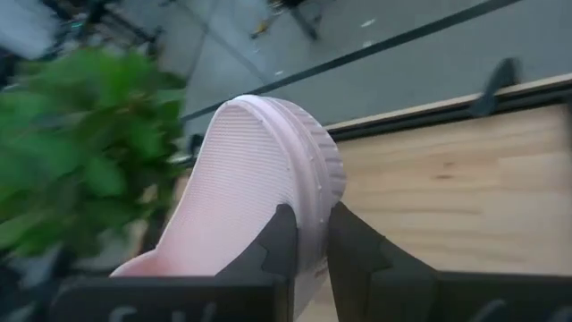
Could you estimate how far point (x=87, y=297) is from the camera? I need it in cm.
3.4 cm

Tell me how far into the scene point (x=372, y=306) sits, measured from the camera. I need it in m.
0.062 m

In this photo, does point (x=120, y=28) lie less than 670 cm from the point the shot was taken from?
yes

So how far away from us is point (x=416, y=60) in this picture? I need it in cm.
154.2 cm

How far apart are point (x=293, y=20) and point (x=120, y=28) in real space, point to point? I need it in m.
2.710 m

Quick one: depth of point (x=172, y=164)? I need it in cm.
30.5 cm

